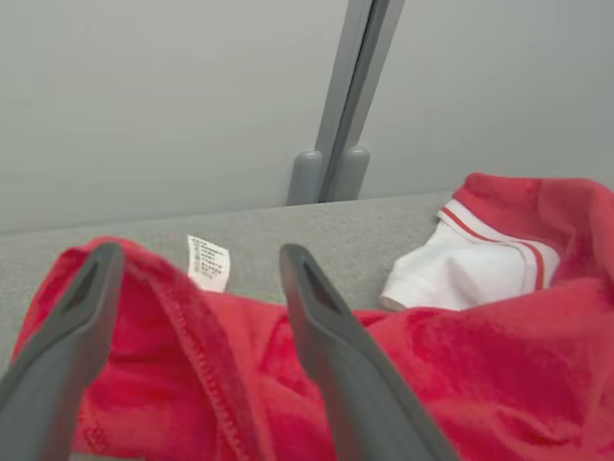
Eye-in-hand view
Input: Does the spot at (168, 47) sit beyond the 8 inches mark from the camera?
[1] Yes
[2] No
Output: 1
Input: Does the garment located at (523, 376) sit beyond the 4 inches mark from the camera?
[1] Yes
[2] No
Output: 1
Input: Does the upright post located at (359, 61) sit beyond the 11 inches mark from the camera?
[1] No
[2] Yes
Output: 2
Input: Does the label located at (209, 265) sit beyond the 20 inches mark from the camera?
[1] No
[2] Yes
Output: 1
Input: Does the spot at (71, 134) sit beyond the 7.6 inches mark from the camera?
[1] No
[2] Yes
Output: 2
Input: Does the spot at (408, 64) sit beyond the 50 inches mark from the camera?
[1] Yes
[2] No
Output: 2
